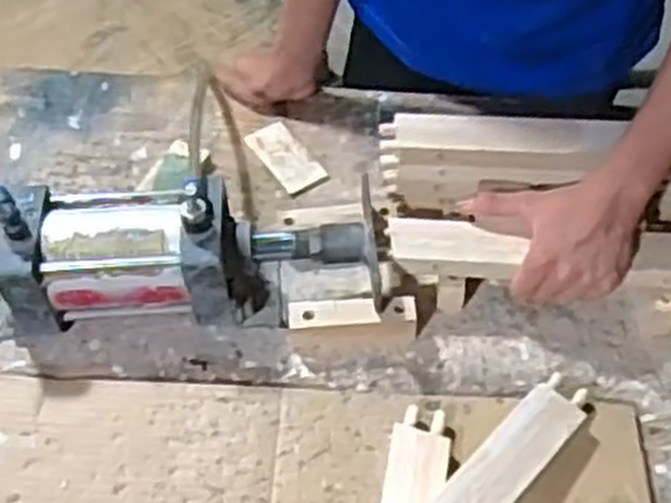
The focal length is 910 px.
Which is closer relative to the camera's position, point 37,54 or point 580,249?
point 580,249

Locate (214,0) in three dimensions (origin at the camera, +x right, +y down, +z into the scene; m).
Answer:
(-0.256, -0.531, 1.927)

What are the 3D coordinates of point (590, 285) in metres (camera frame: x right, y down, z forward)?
(0.205, 0.027, 0.738)

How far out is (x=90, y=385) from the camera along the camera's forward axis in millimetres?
752

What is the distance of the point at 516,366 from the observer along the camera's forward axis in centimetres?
76.7

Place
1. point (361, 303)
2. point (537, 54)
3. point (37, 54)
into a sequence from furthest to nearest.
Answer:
point (37, 54) → point (537, 54) → point (361, 303)

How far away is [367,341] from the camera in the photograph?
0.78 m

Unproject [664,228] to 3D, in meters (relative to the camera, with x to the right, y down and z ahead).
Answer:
(0.297, -0.021, 0.828)

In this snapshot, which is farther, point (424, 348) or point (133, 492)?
point (424, 348)

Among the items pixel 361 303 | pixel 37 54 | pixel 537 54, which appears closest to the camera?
pixel 361 303

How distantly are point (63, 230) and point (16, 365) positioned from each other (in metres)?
0.13

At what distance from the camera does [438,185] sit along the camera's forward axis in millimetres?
814

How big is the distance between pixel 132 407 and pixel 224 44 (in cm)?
123.5

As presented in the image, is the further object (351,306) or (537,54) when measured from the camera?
(537,54)

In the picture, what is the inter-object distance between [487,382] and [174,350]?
0.27m

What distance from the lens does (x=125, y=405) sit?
0.74 m

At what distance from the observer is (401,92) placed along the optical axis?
96.3 cm

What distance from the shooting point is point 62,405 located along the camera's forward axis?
0.74m

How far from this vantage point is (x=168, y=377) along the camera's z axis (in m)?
0.76

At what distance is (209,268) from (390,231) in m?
0.16

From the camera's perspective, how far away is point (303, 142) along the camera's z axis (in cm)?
91.3

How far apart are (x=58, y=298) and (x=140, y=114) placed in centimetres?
27.0

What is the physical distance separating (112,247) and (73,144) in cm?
22.7
